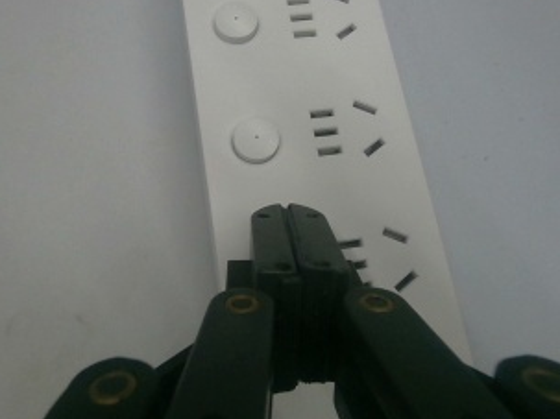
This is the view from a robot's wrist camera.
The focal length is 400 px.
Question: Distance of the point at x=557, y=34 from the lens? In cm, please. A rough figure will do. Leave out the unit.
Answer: 20

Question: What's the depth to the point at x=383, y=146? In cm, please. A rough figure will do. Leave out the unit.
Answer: 13

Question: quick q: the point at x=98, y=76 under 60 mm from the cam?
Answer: No.

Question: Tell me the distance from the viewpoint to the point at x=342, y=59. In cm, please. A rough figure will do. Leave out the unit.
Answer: 14

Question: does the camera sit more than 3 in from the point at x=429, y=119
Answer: Yes.

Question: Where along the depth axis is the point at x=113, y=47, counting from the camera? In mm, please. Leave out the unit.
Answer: 159

